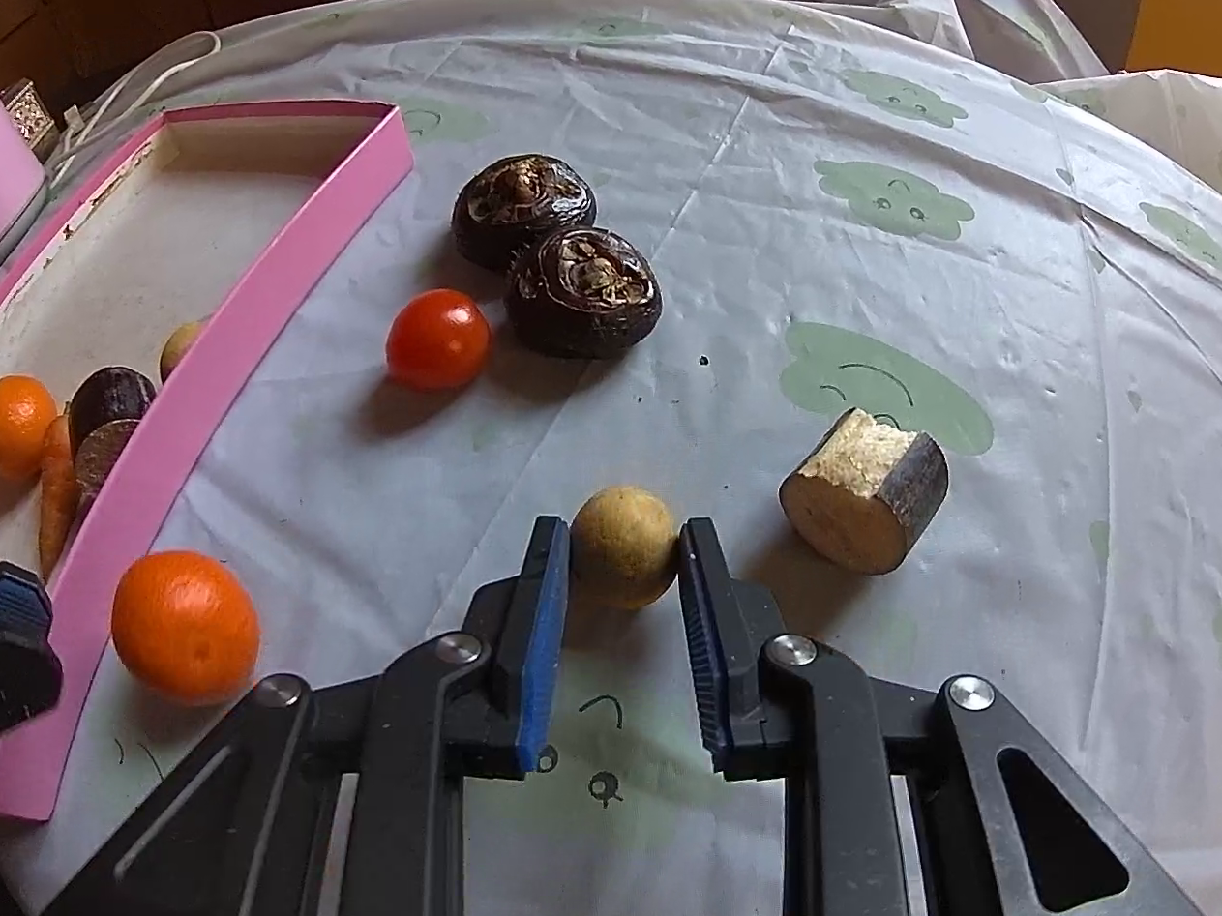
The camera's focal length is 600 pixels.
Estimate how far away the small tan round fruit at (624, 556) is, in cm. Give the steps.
Real size ≈ 2.6 cm
Edges: (624, 486), (624, 607)
Apparent size = 607 − 486 = 121 px
Depth = focal length × real size / apparent size = 600 × 2.6 / 121 = 12.9 cm
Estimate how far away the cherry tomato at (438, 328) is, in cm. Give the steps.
Real size ≈ 2.8 cm
Edges: (438, 289), (438, 389)
Apparent size = 389 − 289 = 100 px
Depth = focal length × real size / apparent size = 600 × 2.8 / 100 = 16.8 cm
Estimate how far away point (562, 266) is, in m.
0.165
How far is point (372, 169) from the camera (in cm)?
20.7
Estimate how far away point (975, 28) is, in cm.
47.8
